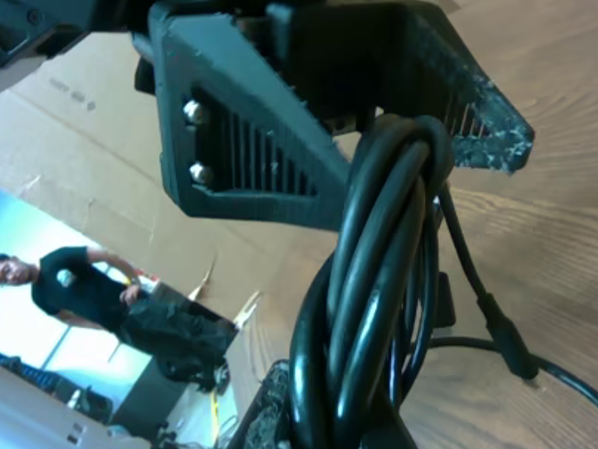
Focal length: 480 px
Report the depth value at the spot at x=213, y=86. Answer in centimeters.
Around 14cm.
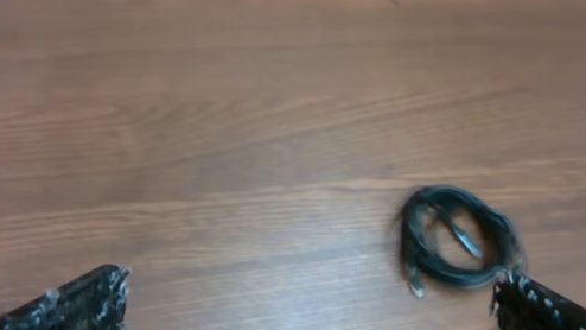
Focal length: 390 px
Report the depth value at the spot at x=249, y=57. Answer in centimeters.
Around 49cm.
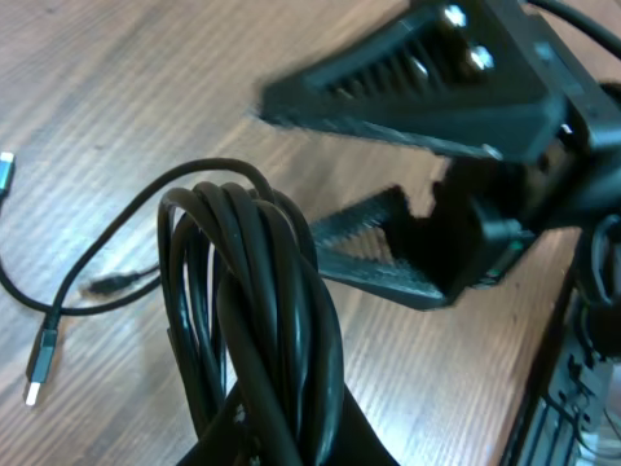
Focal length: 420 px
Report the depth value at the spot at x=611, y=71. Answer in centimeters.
Around 62cm.
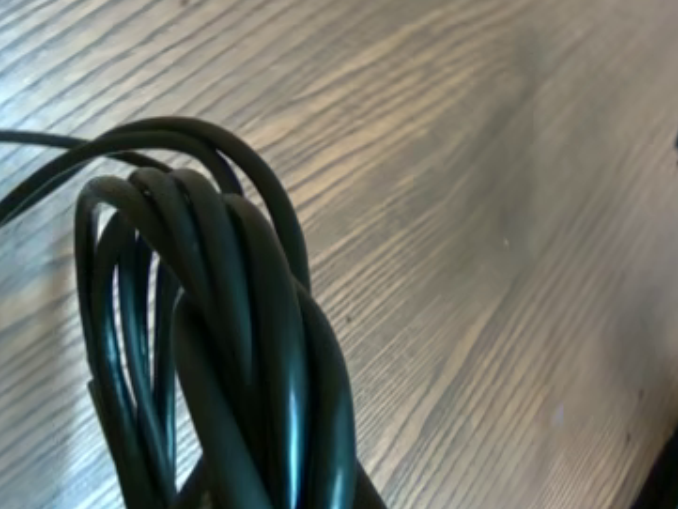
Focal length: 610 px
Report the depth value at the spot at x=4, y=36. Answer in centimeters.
Around 21cm.
